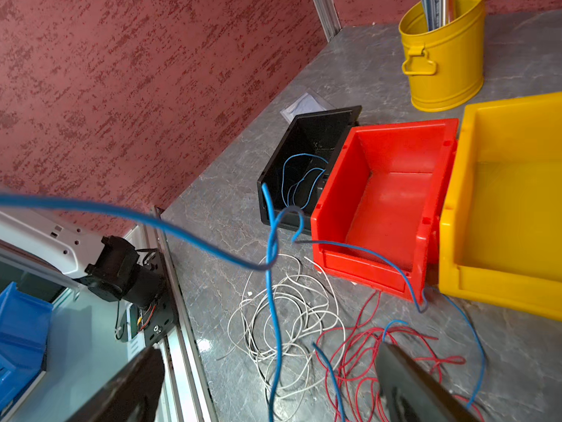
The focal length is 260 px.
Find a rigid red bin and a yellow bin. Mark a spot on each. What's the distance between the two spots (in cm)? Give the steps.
Rigid red bin: pixel (377, 210), depth ≈ 34.7 cm
Yellow bin: pixel (443, 54), depth ≈ 32.4 cm
Difference across the image ≈ 19.8 cm
Depth difference = 34.7 − 32.4 = 2.3 cm
Straight-line distance = √(difference across the image² + depth difference²) = √(19.8² + 2.3²) = 19.9 cm
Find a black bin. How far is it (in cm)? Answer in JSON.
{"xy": [317, 131], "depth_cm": 43.9}
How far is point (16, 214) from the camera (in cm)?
32.8
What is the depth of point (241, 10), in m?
0.64
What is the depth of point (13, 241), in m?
0.33
